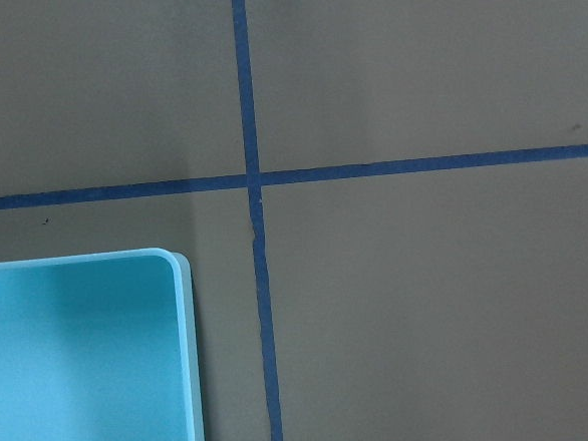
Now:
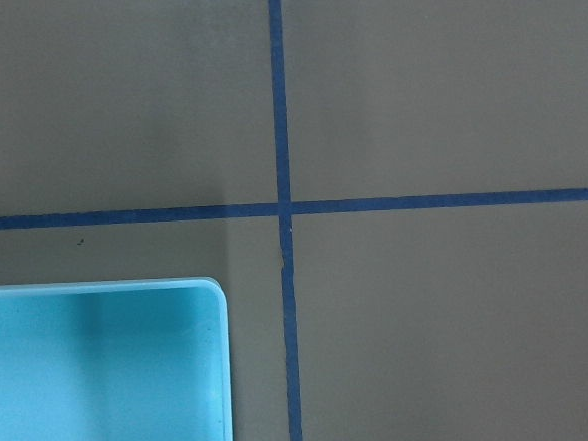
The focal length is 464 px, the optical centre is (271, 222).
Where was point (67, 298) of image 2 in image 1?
[34, 279]
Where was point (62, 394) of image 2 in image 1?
[32, 377]
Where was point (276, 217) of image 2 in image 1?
[245, 189]
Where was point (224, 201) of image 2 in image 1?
[191, 175]
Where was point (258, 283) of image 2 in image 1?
[229, 257]
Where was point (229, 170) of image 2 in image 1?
[195, 143]
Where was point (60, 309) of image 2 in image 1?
[27, 290]
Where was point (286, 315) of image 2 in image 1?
[259, 289]
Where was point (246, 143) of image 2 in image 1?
[211, 114]
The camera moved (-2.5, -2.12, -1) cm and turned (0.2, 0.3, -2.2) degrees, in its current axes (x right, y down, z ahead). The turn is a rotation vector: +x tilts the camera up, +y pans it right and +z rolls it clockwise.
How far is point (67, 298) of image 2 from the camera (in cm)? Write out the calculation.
In image 1: (34, 279)
Lens distortion: small
Without the rotation = (34, 279) rotated by (-0.2, -0.3, 2.2) degrees = (29, 272)
Parallax in x = 29 - 67 = -38 px
Pixels from centre = 29 - 271 = -242 px
Depth = (focal length × move right - pixels from centre × move ahead) / parallax = (464 × (-2.5) - (-242) × (-1)) / (-38) = (-1160 - 242) / (-38) = -1402 / (-38) = 36.9 cm
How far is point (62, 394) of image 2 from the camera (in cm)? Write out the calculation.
In image 1: (32, 377)
Lens distortion: small
Without the rotation = (32, 377) rotated by (-0.2, -0.3, 2.2) degrees = (23, 370)
Parallax in x = 23 - 62 = -39 px
Pixels from centre = 23 - 271 = -248 px
Depth = (focal length × move right - pixels from centre × move ahead) / parallax = (464 × (-2.5) - (-248) × (-1)) / (-39) = (-1160 - 248) / (-39) = -1408 / (-39) = 36.1 cm
